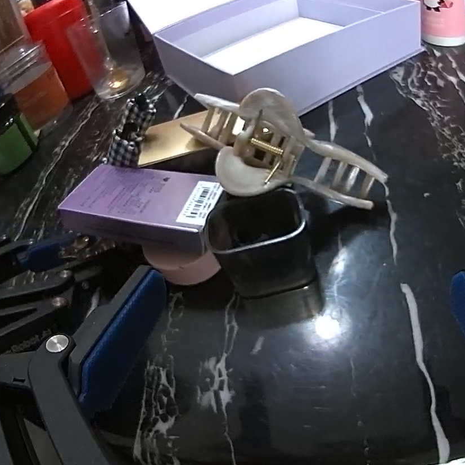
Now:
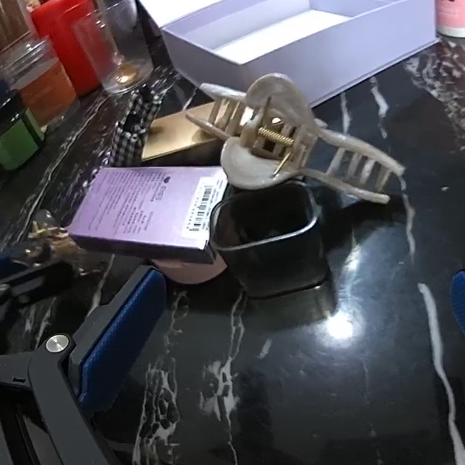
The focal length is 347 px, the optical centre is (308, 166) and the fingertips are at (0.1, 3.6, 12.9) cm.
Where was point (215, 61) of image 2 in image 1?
[207, 70]
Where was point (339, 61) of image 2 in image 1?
[327, 70]
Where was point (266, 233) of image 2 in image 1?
[258, 237]
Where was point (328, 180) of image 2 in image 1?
[315, 187]
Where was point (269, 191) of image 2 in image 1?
[260, 198]
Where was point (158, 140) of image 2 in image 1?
[154, 147]
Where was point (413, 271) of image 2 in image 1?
[396, 272]
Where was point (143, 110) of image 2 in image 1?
[138, 118]
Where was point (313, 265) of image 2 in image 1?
[302, 267]
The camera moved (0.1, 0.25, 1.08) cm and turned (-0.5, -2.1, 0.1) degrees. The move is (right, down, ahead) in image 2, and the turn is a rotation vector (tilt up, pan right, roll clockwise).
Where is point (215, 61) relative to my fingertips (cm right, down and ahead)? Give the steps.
Match in image 1: (207, 70)
Lens distortion: small
With the camera's turn undone = (207, 70) rotated by (0.5, 2.1, -0.1) degrees = (220, 68)
Disparity in y = 68 - 61 = 7 px, too small to triangulate
Depth by eye: about 25.9 cm
Right of the camera: about -7.4 cm
Down from the camera: about -8.3 cm
From the fingertips = (right, down, depth) - fingertips = (-7.4, -8.3, 25.9) - (0.1, 3.6, 12.9) = (-7.5, -11.9, 13.0) cm
Between the fingers? no
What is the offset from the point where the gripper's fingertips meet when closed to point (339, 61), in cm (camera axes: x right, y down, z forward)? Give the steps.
Match in image 1: (327, 70)
Lens distortion: small
With the camera's turn undone = (327, 70) rotated by (0.5, 2.1, -0.1) degrees = (340, 66)
Disparity in y = 66 - 61 = 5 px, too small to triangulate
Depth by eye: about 26.9 cm
Right of the camera: about 2.5 cm
Down from the camera: about -8.4 cm
From the fingertips = (right, down, depth) - fingertips = (2.5, -8.4, 26.9) - (0.1, 3.6, 12.9) = (2.4, -12.0, 14.0) cm
Between the fingers? no
